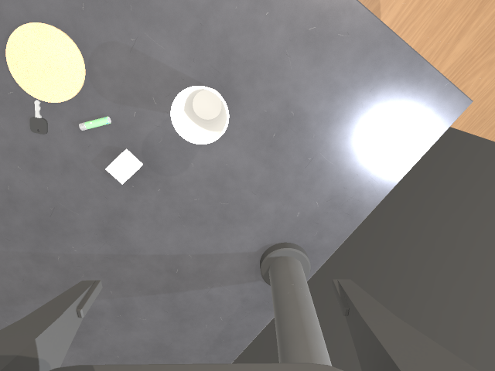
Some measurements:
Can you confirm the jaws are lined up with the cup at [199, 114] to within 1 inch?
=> No.
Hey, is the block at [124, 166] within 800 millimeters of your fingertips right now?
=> Yes.
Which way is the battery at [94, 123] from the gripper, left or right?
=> left
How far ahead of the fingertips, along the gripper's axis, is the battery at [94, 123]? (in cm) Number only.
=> 34.2
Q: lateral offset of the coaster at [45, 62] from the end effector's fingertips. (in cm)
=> left: 25.6
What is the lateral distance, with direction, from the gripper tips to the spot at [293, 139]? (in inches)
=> right: 3.5
